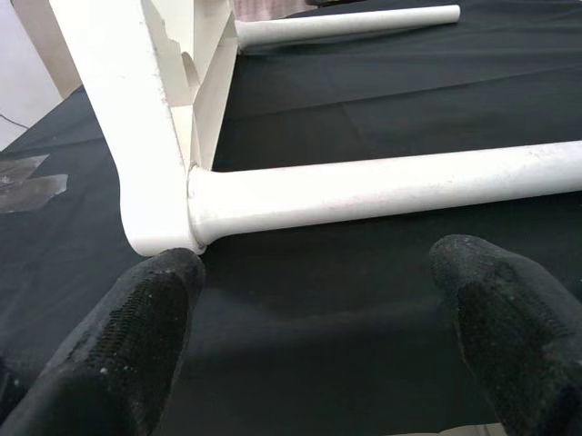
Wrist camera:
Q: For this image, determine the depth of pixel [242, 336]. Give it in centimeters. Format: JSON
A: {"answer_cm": 18.6}
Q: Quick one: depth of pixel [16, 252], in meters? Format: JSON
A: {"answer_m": 0.258}
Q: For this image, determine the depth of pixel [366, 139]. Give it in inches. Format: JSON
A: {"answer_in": 13.0}
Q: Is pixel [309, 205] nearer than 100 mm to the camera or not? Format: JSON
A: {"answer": false}
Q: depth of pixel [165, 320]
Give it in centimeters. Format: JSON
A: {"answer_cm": 7.6}
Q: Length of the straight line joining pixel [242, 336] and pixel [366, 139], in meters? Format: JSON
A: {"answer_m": 0.215}
